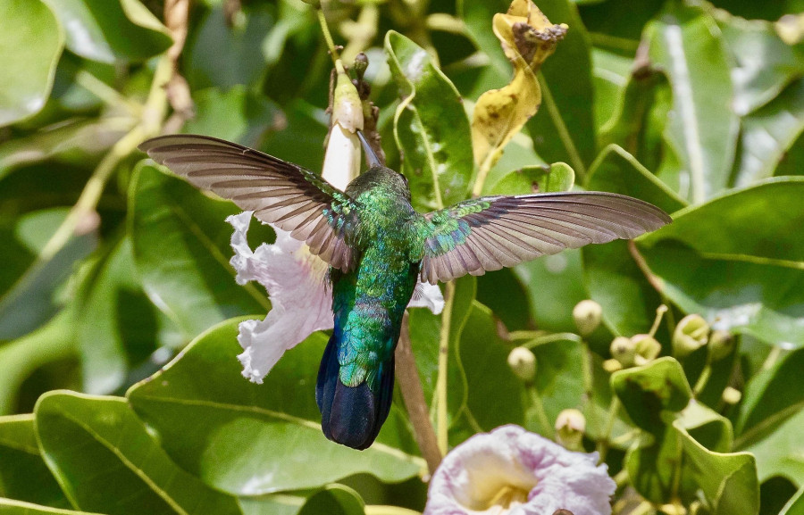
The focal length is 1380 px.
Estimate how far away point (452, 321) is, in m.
0.34
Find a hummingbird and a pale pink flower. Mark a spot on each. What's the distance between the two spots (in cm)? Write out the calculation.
Hummingbird: at (389, 250), depth ≈ 30.8 cm
Pale pink flower: at (296, 259), depth ≈ 30.8 cm
Difference across the image ≈ 2.1 cm
Depth difference = 30.8 - 30.8 = 0.0 cm
Total distance = √(difference across the image² + depth difference²) = √(2.1² + 0.0²) = 2.1 cm
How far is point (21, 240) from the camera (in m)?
0.44
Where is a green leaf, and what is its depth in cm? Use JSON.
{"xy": [259, 421], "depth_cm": 34.3}
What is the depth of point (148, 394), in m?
0.33
